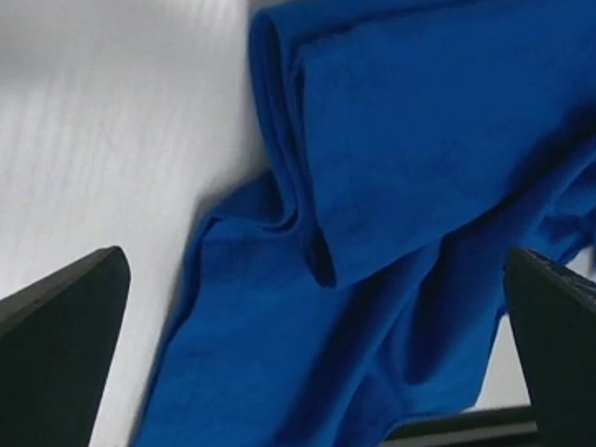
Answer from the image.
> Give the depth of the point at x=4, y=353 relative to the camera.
95 mm
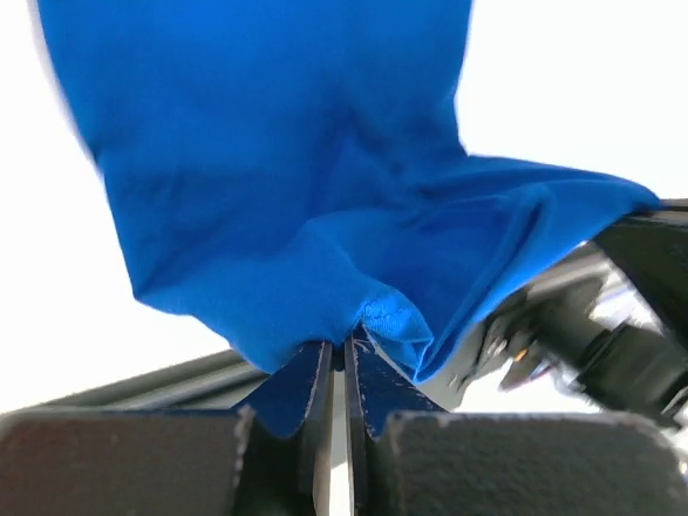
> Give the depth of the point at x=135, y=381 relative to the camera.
254 mm
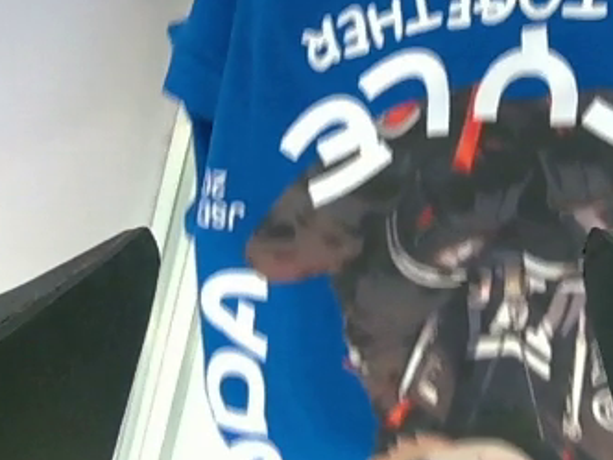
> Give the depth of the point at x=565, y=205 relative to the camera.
236 mm
